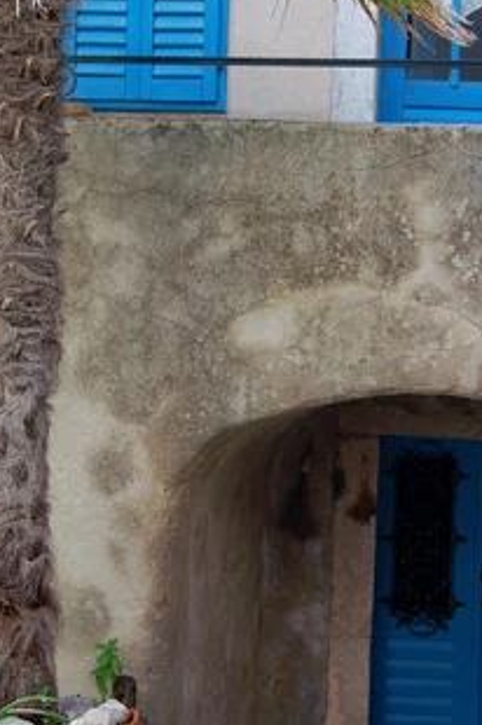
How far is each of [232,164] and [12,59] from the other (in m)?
1.23

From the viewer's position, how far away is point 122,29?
25.9 ft

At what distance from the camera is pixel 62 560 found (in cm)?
706

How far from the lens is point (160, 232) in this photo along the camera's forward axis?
6.92 metres

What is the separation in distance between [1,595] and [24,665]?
0.86ft

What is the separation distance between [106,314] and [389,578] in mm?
3100

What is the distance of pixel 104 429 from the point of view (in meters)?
7.00

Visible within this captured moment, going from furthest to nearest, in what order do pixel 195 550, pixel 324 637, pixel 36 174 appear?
pixel 324 637
pixel 195 550
pixel 36 174

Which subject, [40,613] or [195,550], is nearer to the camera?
[40,613]

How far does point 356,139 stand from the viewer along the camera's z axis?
681cm

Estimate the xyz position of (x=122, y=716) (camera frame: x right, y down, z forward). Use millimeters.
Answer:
(-420, 1261, 6171)

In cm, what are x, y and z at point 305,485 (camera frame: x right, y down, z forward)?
(35, 66, 927)

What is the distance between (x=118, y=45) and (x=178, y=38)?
291 millimetres

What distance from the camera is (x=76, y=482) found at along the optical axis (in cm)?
704

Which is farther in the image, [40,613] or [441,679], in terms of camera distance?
[441,679]

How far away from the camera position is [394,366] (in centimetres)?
682

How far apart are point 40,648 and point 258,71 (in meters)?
3.04

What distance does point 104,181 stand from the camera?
274 inches

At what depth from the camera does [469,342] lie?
6775 mm

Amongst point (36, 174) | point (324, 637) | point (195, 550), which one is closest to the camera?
point (36, 174)

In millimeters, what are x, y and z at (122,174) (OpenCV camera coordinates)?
(-481, -767, 6936)

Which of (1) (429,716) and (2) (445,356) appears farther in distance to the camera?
(1) (429,716)

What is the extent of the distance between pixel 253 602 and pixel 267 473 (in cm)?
68
